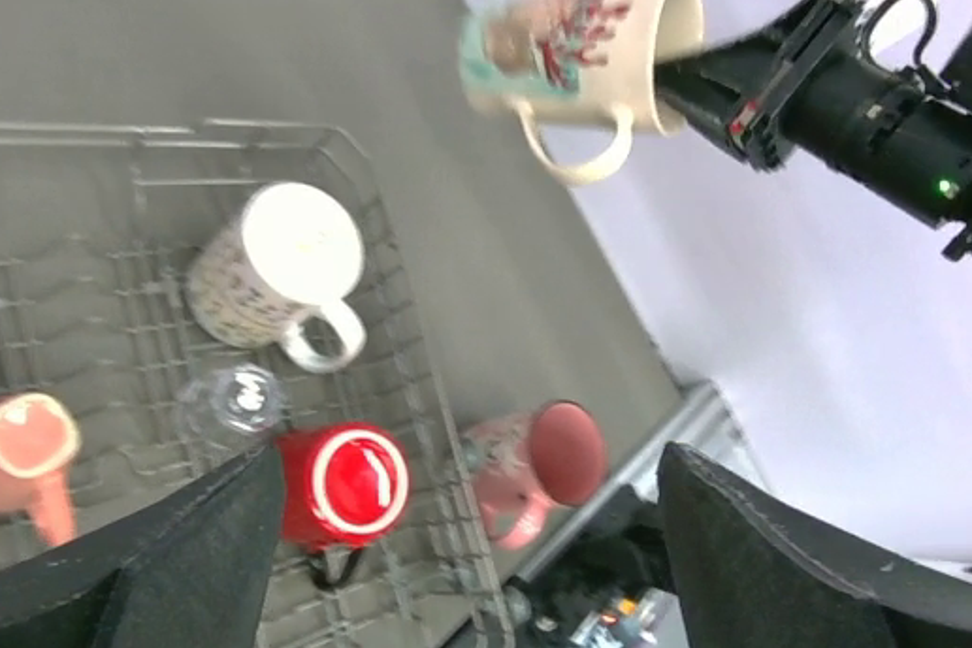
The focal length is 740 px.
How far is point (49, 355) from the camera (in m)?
0.501
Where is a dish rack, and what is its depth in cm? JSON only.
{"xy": [53, 234], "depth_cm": 52.1}
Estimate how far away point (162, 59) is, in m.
0.602
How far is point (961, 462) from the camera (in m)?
0.765
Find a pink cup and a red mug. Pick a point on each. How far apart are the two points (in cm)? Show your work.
Pink cup: pixel (535, 460), depth ≈ 61.0 cm
Red mug: pixel (347, 469), depth ≈ 50.1 cm
Offset across the image ≈ 13.9 cm
Depth offset = 61.0 − 50.1 = 10.9 cm
Distance = √(offset across the image² + depth offset²) = √(13.9² + 10.9²) = 17.7 cm
